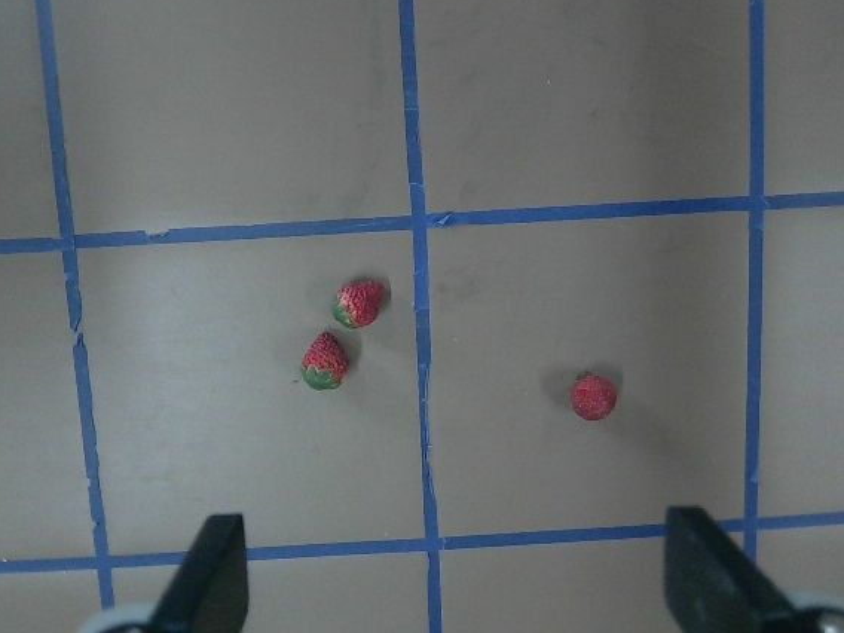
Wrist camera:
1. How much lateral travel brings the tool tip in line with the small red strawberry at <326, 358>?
Around 6.4 cm left.
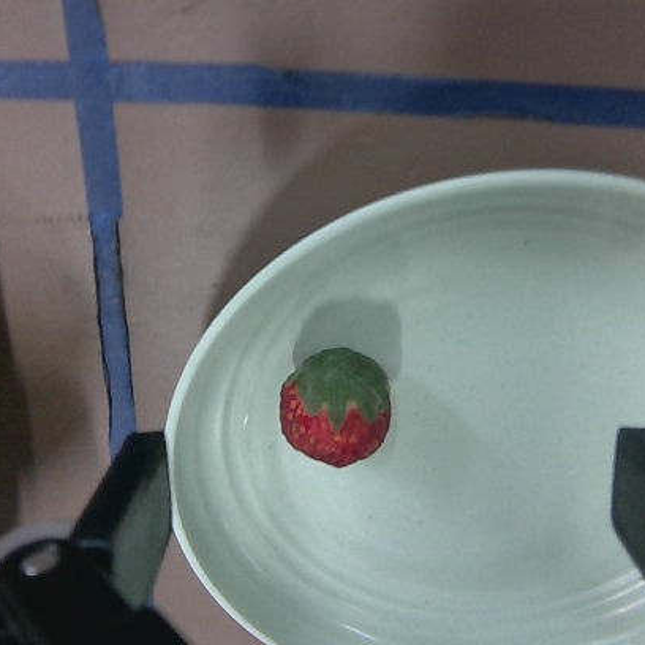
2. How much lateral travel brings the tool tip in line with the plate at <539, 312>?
Around 4.3 cm right.
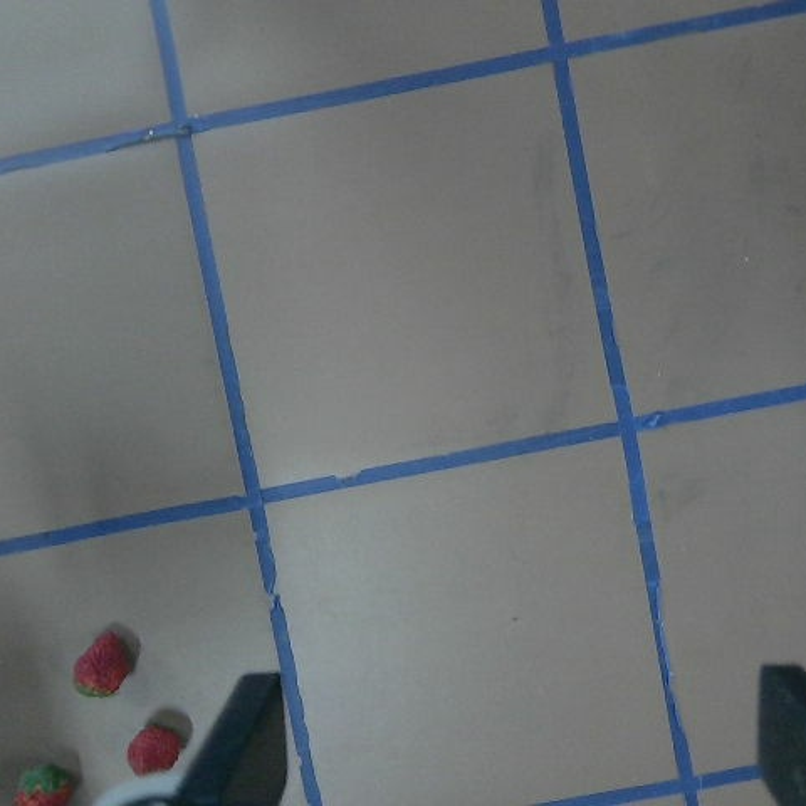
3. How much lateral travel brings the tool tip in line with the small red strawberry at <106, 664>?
Around 23.2 cm left.
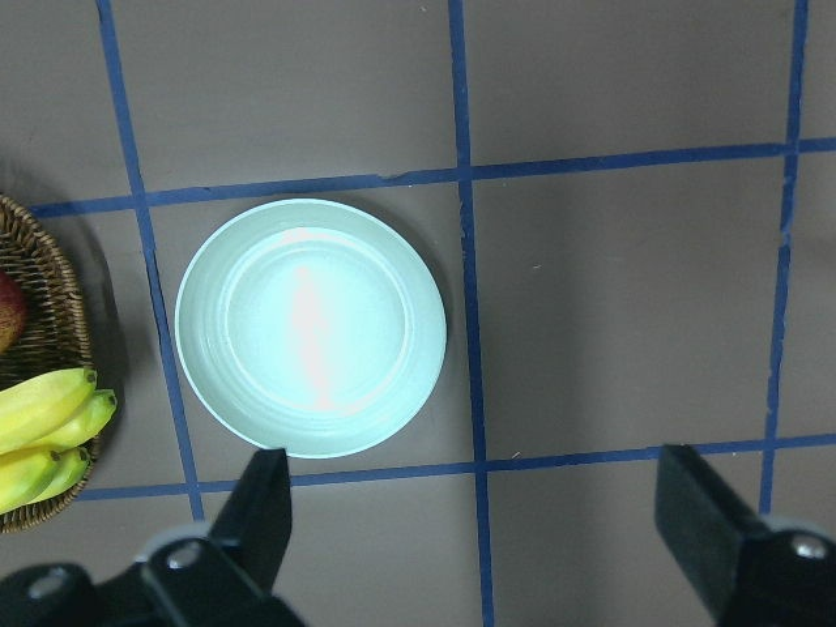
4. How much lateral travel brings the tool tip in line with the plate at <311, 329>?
Around 10.7 cm left.
